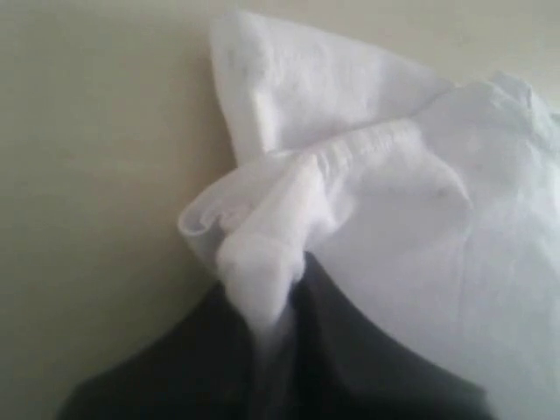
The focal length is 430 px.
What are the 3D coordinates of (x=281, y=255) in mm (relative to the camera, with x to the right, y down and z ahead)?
(1, 15, 102)

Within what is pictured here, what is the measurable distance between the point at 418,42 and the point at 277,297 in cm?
14.5

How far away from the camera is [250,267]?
10.0 cm

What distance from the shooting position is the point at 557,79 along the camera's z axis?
269mm

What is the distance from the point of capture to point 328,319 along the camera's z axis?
0.078m

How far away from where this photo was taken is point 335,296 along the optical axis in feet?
0.291

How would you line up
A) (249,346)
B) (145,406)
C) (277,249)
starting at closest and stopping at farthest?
(145,406)
(249,346)
(277,249)

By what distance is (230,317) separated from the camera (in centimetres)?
7.9

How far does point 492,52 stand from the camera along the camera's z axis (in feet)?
0.739

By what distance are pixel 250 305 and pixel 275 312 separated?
11 millimetres

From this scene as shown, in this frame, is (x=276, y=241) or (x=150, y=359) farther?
(x=276, y=241)

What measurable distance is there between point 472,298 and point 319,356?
5.19 inches

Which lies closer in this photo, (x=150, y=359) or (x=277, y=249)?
(x=150, y=359)

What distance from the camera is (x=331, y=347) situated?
0.067 m

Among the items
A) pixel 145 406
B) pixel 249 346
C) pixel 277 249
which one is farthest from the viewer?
pixel 277 249

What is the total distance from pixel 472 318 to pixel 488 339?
0.011m

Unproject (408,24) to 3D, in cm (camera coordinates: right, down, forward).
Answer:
(5.6, -7.2, 18.8)

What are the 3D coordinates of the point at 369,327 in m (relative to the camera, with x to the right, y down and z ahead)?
(0.016, 0.024, 0.076)

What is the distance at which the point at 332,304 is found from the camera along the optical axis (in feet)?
0.277

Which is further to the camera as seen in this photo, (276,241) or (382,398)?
(276,241)

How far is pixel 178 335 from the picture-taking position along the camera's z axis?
0.072 metres

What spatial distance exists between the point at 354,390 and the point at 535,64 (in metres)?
0.264

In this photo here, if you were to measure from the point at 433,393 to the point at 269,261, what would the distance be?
0.053m
